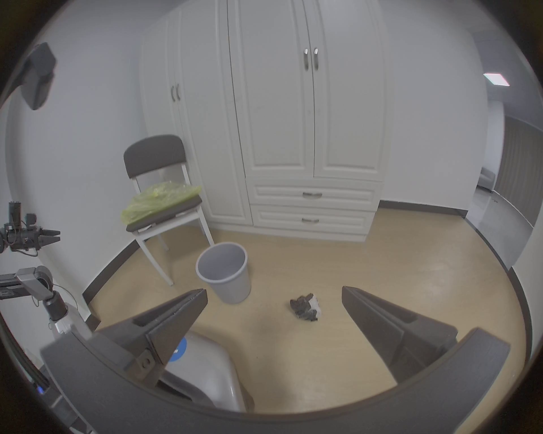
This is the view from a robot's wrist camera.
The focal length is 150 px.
Prompt: Say whether point (364, 195) sits closer to the lens than point (306, 240) does.
Response: yes

Prompt: In this image, is point (242, 302) over 310 mm away from the camera?
Response: yes

Prompt: I'm wondering how far point (306, 240) is from point (151, 229). Report lengths in mm.
Response: about 919 mm

Prompt: How far is point (257, 110) from me, looking through this camera (mm)?
Response: about 638 mm

Prompt: what depth is point (151, 229) at
Report lengths in mm.
Response: about 559 mm

Prompt: I need the actual distance from point (257, 110) to point (242, 302), not the on-screen one. Report lengths in mm.
Response: about 957 mm

Prompt: Report the point-to-point distance between point (337, 299) and point (364, 195). Report lengths in mm.
Response: about 567 mm

Prompt: So how far away from us is point (295, 109) in this picture (mm)?
Response: about 600 mm

